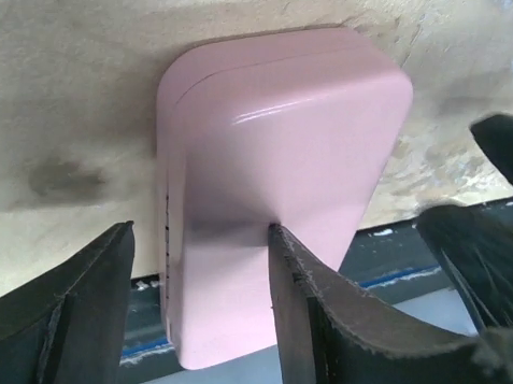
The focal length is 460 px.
**Question:** For the next grasp on the pink case at (285, 103), shift left or shift right? Tell me briefly.
**Answer:** It's right for the pink case at (285, 103).

